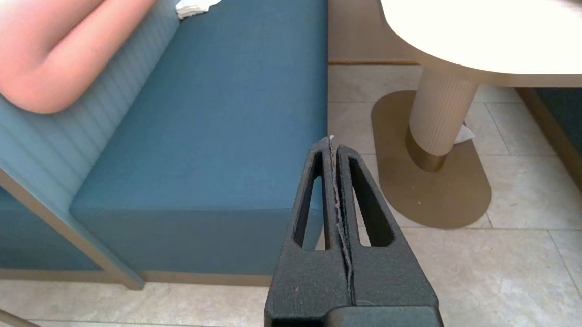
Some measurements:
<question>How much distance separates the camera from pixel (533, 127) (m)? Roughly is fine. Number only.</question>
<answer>1.37</answer>
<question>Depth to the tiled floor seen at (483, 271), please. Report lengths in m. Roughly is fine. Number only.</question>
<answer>0.98</answer>
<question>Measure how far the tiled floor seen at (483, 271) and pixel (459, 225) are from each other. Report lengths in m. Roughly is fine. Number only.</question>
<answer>0.16</answer>
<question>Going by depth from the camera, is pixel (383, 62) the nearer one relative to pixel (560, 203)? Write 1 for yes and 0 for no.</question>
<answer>0</answer>
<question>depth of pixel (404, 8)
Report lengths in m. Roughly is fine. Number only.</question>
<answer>0.50</answer>
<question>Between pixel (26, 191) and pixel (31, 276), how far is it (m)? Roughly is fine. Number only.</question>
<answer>0.52</answer>
